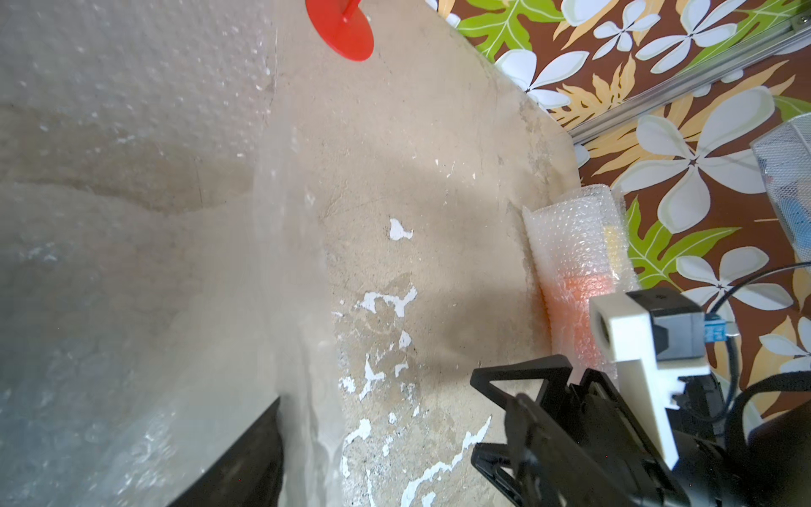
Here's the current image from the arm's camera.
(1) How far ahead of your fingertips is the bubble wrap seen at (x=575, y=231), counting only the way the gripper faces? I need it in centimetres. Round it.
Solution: 30 cm.
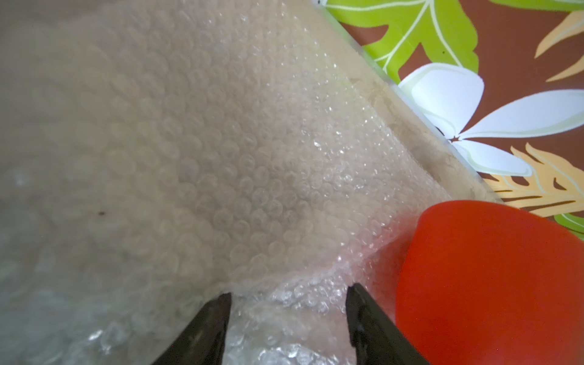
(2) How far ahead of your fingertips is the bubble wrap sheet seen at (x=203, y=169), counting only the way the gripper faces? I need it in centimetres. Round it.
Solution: 3 cm.
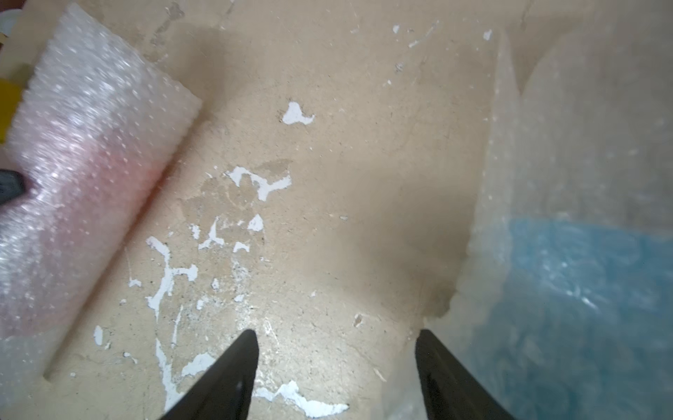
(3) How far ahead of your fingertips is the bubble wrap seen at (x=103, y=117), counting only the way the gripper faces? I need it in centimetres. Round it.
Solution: 12 cm.
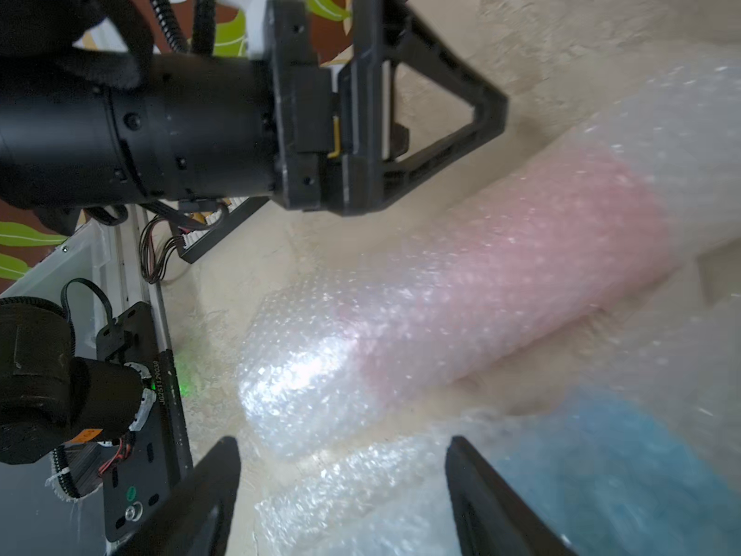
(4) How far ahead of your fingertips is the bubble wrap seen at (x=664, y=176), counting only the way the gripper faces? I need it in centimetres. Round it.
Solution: 9 cm.
